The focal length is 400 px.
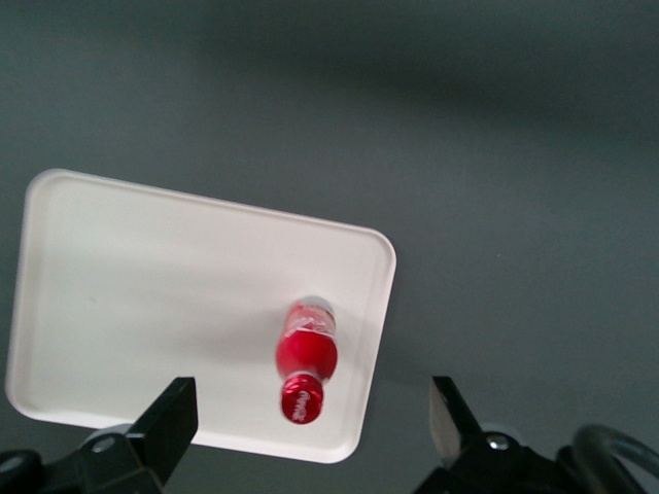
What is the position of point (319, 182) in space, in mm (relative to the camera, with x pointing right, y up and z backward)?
(-14, 65, -399)

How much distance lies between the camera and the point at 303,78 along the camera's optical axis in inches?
15.13

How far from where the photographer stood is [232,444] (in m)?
0.428

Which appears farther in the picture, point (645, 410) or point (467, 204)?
point (645, 410)

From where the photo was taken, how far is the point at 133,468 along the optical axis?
96 millimetres

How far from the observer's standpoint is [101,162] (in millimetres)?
384

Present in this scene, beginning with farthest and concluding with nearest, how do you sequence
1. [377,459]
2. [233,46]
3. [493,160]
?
[377,459]
[493,160]
[233,46]

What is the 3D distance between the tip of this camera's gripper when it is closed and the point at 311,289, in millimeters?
257

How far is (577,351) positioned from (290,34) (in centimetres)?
45.2

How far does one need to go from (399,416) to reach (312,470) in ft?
0.376

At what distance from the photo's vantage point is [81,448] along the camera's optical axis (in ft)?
0.318

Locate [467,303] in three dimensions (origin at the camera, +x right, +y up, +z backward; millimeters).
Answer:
(143, -59, -424)

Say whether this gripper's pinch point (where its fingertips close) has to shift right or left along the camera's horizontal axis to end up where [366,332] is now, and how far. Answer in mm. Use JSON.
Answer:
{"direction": "right", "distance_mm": 44}

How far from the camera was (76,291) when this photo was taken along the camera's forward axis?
0.398 metres

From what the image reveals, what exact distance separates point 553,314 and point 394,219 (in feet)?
0.676

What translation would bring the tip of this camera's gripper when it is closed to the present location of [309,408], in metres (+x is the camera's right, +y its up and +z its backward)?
(-0.006, -0.051, -0.102)

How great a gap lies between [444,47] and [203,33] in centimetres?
23.3

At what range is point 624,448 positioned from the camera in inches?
17.97

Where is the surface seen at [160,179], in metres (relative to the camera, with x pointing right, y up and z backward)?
(-0.171, 0.067, -0.389)

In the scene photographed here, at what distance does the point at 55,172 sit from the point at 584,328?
575 millimetres

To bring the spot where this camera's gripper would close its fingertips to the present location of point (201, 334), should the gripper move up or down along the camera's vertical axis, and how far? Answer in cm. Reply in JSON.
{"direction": "down", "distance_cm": 3.7}

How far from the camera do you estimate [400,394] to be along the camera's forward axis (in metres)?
0.433

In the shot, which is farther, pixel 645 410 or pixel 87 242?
pixel 645 410

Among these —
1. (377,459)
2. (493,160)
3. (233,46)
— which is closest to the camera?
(233,46)

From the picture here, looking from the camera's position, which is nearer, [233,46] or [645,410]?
[233,46]

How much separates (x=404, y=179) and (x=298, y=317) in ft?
0.569

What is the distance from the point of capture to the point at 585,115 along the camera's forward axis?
404 mm
